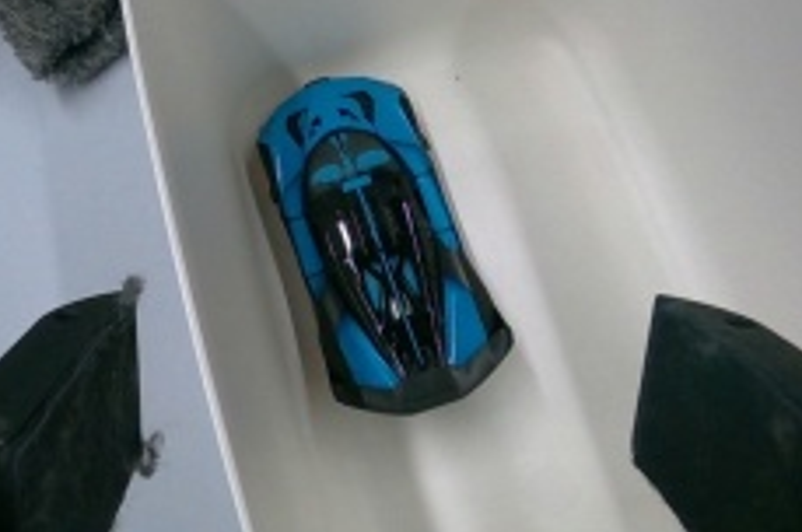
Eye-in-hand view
What would you say the width of the blue toy car is? That'd be about 6.3 cm.
i need the depth for the blue toy car Maybe 29.1 cm.
